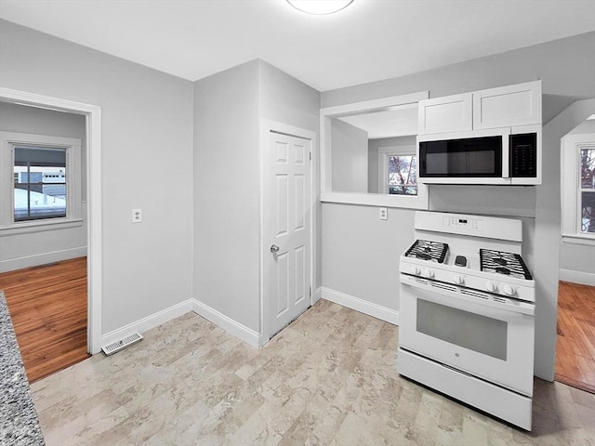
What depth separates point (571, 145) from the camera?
3.83m

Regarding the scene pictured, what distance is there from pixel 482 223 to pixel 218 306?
247 centimetres

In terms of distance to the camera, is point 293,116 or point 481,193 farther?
point 293,116

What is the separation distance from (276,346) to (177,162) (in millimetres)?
2018

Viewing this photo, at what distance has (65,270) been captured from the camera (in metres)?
4.54

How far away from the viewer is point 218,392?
204 centimetres

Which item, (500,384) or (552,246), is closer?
(500,384)

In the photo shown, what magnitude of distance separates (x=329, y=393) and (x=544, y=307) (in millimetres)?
1685

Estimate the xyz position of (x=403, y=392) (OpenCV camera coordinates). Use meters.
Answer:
(0.73, 1.17, 2.04)

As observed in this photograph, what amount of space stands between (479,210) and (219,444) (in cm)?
245

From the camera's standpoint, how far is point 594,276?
3.89m

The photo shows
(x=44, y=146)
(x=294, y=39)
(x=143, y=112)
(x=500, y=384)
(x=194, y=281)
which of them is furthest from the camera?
(x=44, y=146)

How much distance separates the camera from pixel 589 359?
2.40 meters

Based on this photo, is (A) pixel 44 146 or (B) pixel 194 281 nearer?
(B) pixel 194 281

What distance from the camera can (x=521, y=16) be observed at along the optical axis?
5.85 ft

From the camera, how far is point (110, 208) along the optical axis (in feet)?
8.14

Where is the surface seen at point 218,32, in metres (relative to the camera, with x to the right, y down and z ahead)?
(-0.54, -1.30, 2.01)

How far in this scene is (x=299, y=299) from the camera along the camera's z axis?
10.3 feet

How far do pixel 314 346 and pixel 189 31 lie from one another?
8.60 feet

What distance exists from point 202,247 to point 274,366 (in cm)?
142

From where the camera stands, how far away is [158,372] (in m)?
2.24

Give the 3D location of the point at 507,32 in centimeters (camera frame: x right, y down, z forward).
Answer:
(141, -127, 198)

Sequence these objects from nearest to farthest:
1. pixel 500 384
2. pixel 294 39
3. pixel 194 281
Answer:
pixel 500 384, pixel 294 39, pixel 194 281
